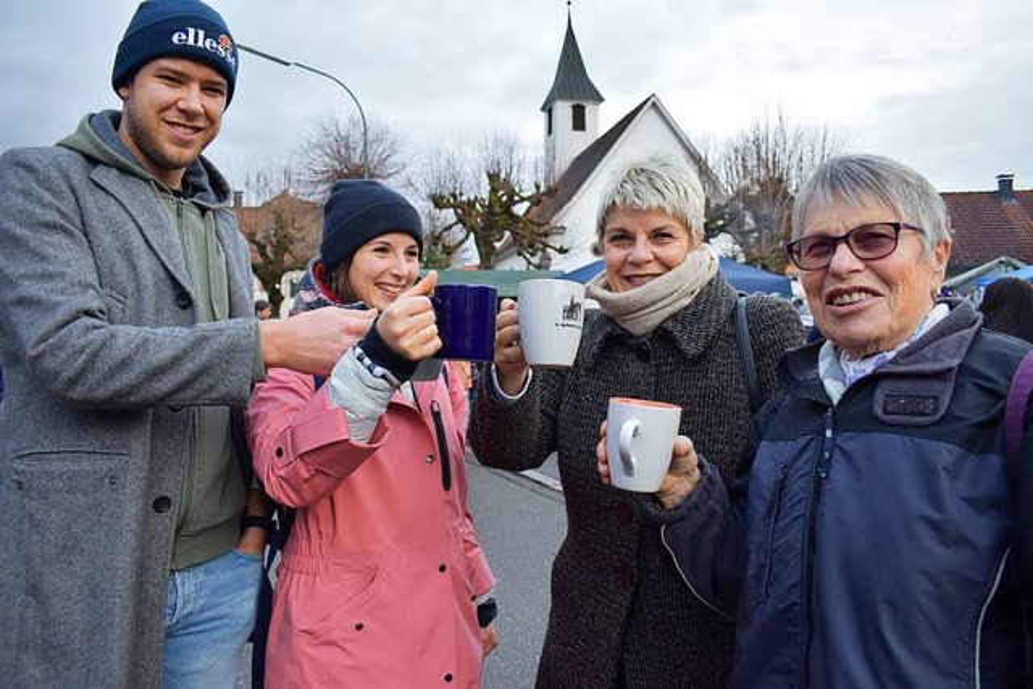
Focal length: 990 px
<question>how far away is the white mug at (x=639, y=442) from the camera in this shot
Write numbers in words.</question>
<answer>four feet</answer>
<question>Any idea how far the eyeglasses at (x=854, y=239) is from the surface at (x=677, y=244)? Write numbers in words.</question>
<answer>one foot</answer>
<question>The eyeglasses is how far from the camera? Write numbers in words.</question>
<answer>four feet</answer>
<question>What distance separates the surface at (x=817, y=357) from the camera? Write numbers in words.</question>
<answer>four feet</answer>
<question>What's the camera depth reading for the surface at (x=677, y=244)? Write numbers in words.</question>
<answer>five feet</answer>
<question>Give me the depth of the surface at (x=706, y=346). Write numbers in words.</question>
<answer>four feet</answer>
